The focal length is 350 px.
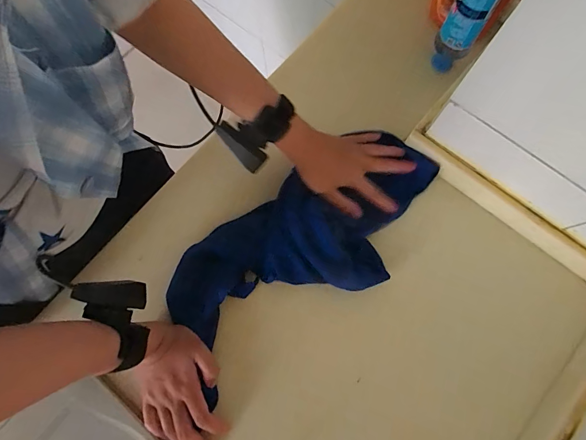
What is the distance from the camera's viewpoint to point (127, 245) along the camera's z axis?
46.4 cm

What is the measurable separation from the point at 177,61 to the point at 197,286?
249mm

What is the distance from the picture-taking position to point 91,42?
0.747 feet

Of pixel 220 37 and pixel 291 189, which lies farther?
pixel 291 189

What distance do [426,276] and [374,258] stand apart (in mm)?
95

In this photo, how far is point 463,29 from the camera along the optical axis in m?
0.423

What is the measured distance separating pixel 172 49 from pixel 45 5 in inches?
6.30

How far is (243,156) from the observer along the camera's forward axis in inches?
16.97

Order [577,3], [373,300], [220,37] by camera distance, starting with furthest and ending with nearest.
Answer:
1. [373,300]
2. [220,37]
3. [577,3]

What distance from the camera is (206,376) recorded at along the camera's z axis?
15.95 inches

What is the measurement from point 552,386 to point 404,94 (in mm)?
519

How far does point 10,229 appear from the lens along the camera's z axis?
0.341 meters

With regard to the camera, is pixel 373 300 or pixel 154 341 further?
pixel 373 300

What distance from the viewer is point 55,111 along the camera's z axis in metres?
0.209

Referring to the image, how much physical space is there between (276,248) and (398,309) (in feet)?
0.636

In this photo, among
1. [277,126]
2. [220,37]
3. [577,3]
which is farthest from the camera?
[277,126]

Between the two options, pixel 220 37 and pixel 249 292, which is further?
pixel 249 292

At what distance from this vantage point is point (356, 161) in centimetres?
45.0

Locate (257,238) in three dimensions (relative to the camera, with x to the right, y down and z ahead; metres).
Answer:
(-0.044, 0.023, 0.431)

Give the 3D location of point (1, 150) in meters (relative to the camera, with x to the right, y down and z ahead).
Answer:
(-0.143, -0.034, 0.173)

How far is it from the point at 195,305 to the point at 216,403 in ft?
0.373

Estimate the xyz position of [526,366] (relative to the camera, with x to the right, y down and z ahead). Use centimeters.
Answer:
(27.5, 17.2, 41.6)

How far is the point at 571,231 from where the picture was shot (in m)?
0.415
